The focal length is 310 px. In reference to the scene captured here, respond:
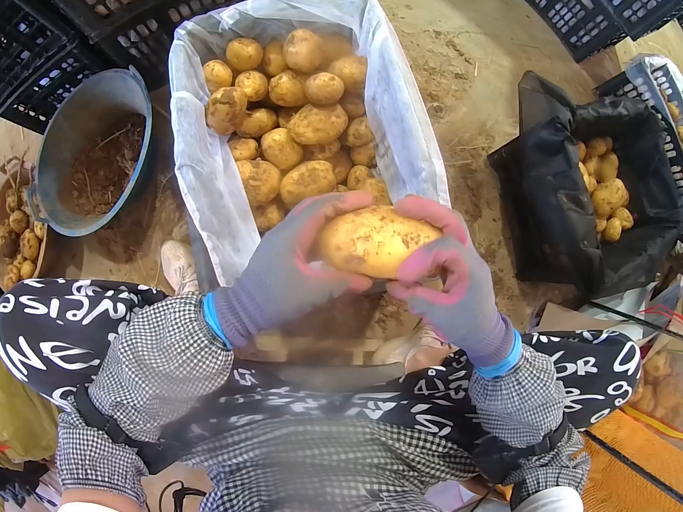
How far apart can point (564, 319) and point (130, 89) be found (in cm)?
115.4

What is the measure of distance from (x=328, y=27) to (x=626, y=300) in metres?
1.00

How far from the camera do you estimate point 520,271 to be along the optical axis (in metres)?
0.70

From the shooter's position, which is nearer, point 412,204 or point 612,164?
point 412,204

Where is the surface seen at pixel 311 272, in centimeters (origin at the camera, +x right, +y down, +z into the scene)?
(-2.4, 1.4, 25.1)

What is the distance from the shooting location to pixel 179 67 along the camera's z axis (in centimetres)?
37.9

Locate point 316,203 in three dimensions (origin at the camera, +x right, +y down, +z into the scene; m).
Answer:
(-0.021, -0.042, 0.251)

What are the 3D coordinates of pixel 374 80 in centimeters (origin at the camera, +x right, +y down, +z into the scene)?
(5.2, -27.0, 42.3)

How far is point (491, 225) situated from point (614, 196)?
1.221ft

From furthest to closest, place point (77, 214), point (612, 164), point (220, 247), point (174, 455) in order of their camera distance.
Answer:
point (612, 164), point (77, 214), point (220, 247), point (174, 455)

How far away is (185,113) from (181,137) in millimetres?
40

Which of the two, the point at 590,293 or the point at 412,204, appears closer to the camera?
the point at 412,204

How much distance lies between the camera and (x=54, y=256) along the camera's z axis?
0.65m

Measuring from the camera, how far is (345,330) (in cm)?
67.9

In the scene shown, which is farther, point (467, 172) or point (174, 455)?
point (467, 172)

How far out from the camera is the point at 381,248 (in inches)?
9.75

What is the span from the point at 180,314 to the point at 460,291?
0.768 ft

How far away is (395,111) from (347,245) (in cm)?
26.2

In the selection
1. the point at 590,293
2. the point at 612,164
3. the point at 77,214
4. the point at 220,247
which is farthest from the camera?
the point at 612,164

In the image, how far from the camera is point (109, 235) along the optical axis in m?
0.65

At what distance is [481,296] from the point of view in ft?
0.81

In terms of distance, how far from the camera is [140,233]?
0.68m

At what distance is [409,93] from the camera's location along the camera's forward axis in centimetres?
40.5
